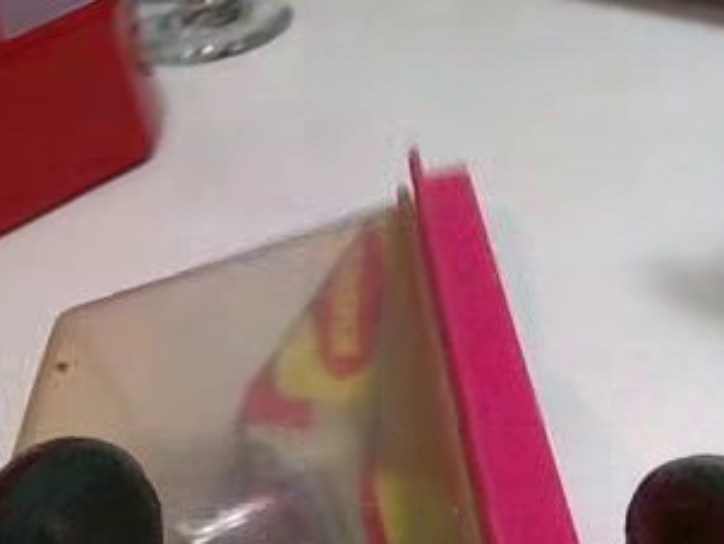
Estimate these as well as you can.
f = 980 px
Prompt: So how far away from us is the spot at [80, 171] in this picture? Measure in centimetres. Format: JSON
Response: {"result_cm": 31.7}

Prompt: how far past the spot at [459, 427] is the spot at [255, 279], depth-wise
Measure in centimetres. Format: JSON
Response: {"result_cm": 10.7}

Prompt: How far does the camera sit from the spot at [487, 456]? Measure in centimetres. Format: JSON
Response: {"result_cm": 11.1}

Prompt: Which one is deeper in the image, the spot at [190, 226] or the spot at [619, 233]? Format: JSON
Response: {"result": "spot at [190, 226]"}

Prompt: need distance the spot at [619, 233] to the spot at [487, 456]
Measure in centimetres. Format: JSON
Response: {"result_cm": 16.1}

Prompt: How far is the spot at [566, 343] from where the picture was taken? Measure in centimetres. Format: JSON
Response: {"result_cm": 22.8}

